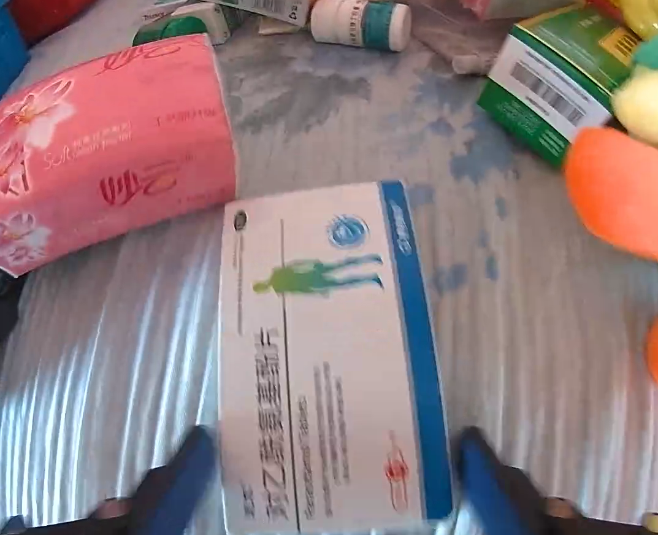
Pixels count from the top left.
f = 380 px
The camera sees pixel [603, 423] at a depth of 0.102 m.
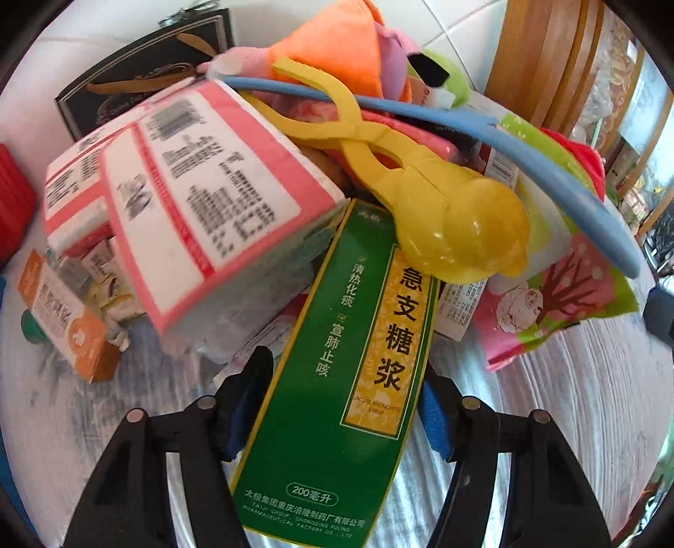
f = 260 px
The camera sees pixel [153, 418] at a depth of 0.063 m.
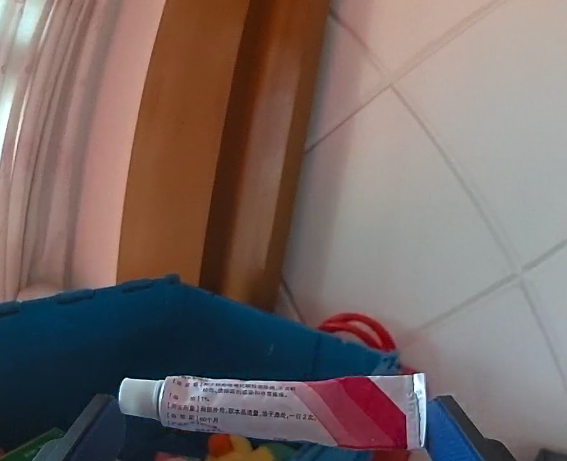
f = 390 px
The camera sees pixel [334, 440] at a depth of 0.099 m.
